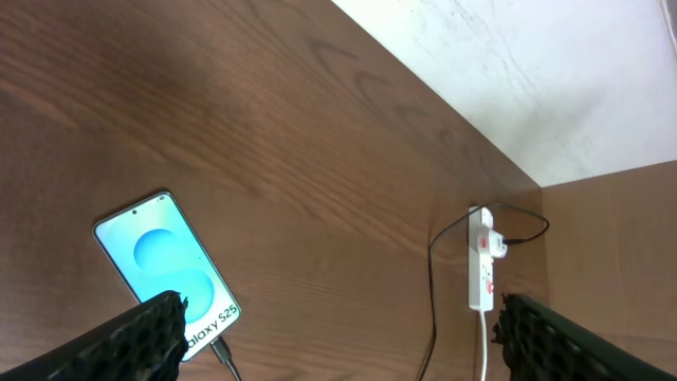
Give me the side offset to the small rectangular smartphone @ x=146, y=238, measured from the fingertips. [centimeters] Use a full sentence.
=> Laterally, the small rectangular smartphone @ x=146, y=238 lies away from the gripper tips by 17.2 cm left.
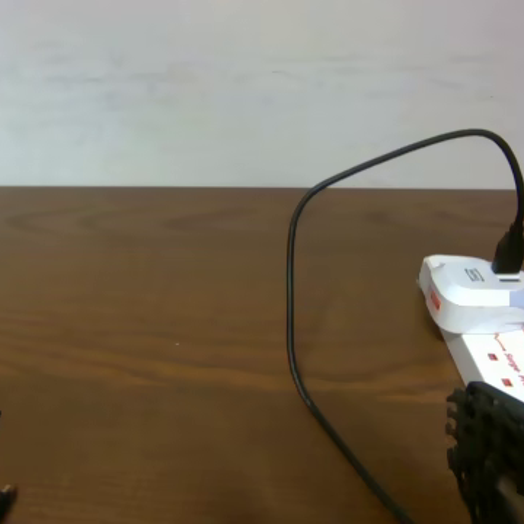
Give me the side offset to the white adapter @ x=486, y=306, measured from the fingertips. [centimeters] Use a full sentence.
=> Laterally, the white adapter @ x=486, y=306 lies away from the gripper tips by 18.1 cm right.
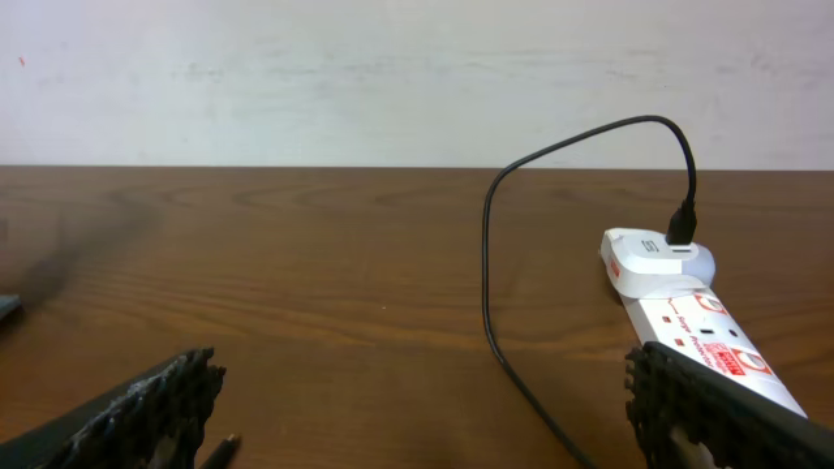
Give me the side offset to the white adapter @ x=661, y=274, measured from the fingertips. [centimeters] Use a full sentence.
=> Laterally, the white adapter @ x=661, y=274 lies away from the gripper tips by 18.1 cm right.
